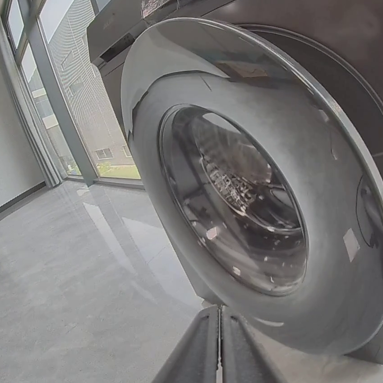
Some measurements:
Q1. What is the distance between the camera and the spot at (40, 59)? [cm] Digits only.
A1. 198.6

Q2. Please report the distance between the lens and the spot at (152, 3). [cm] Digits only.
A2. 27.3

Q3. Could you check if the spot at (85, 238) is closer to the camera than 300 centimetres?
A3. yep

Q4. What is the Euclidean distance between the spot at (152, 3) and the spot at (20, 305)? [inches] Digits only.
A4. 54.6

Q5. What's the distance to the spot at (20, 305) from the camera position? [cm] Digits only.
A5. 99.6

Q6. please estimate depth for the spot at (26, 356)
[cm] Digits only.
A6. 69.5

